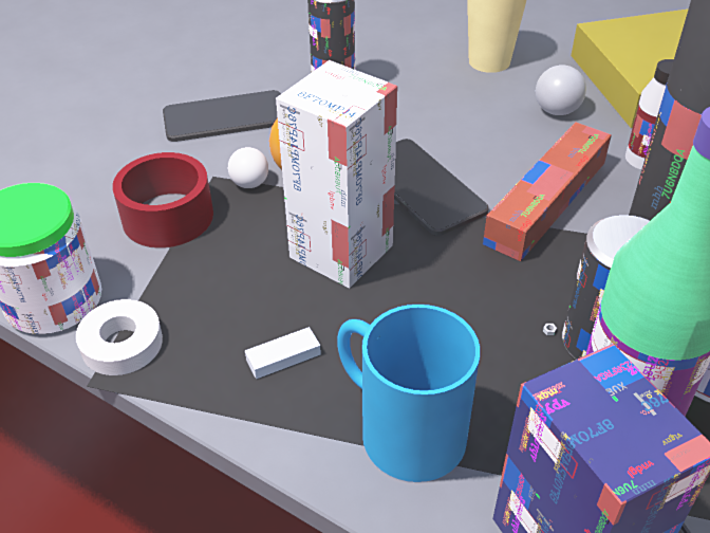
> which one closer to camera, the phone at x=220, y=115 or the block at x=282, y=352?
The block
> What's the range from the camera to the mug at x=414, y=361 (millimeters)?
652 mm
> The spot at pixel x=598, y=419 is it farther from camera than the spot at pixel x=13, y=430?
No
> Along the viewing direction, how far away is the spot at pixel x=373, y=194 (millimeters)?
736 mm
